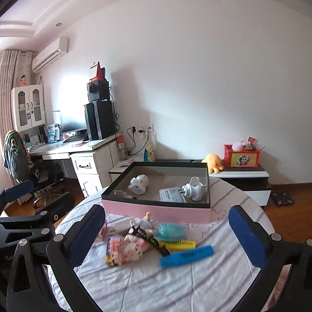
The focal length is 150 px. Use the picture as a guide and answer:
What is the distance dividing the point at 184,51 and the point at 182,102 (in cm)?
56.8

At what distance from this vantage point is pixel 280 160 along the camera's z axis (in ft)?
4.144

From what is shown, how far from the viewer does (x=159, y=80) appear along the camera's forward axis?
136.6cm

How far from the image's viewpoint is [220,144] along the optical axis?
141.5cm

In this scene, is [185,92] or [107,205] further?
[185,92]

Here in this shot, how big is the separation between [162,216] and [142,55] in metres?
1.571

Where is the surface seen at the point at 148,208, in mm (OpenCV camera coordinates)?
(-18, 124, 336)

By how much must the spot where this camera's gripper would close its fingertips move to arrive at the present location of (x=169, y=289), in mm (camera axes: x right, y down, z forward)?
(7, 172, 40)

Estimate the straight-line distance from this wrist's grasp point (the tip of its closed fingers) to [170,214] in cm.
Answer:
21.9

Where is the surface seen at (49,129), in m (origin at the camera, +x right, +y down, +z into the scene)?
(-1.713, -0.452, 1.898)

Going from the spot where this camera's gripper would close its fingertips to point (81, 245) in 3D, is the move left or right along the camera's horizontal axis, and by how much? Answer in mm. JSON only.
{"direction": "left", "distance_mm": 55}

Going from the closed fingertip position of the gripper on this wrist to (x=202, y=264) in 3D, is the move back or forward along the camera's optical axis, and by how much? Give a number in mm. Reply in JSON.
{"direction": "forward", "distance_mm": 78}

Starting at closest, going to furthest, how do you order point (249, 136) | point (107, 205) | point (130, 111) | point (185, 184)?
point (107, 205) → point (185, 184) → point (249, 136) → point (130, 111)

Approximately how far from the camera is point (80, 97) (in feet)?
5.387

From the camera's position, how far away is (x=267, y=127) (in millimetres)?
1215

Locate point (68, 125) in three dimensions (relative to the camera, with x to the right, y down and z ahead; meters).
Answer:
(-1.110, -0.395, 1.613)

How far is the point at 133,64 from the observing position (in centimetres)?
136.8

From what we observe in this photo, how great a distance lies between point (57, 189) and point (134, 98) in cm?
167.5

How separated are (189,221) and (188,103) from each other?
127.4 cm

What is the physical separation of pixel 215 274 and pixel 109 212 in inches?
12.30

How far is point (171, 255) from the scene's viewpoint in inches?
8.82

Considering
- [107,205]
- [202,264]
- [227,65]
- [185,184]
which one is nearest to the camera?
[202,264]

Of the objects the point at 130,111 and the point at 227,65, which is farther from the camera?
the point at 130,111

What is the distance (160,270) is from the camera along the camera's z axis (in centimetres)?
20.7

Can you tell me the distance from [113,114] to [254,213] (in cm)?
154.9

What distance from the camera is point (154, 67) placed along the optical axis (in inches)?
52.47
